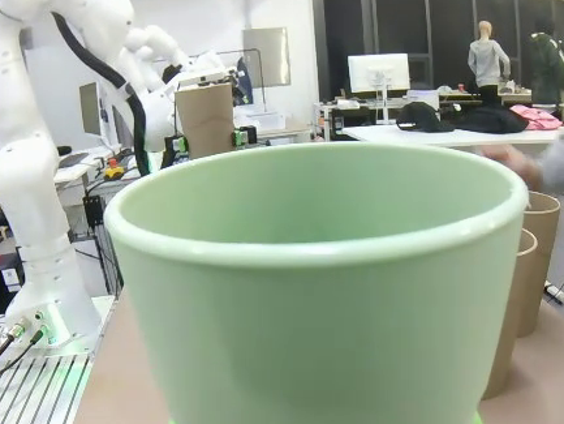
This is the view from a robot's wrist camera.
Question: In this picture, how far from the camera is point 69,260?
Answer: 86.2 centimeters

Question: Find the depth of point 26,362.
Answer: 79.8 centimeters

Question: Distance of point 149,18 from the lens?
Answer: 524.4 centimeters

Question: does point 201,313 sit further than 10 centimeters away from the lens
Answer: no

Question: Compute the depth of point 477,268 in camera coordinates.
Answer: 6.0 centimeters

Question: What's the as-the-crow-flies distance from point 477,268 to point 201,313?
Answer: 3.8 centimeters

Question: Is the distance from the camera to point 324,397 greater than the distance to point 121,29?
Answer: no

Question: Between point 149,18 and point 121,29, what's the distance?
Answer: 509.5 centimeters

